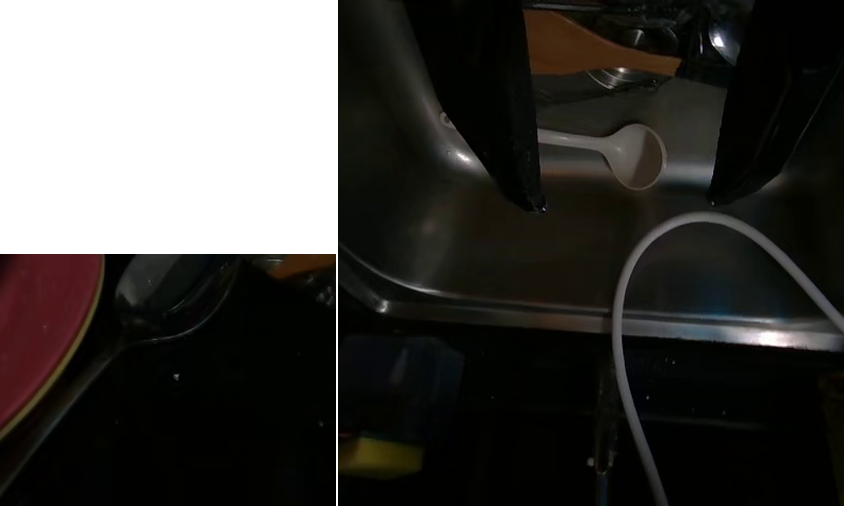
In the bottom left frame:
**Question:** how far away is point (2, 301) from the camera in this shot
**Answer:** 15.1 cm

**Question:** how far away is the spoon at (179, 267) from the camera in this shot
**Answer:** 15.1 cm

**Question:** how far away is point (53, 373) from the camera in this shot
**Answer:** 11.6 cm

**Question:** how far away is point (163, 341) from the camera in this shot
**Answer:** 13.7 cm

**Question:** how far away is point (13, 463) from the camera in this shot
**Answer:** 8.9 cm

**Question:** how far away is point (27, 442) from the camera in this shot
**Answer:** 9.8 cm

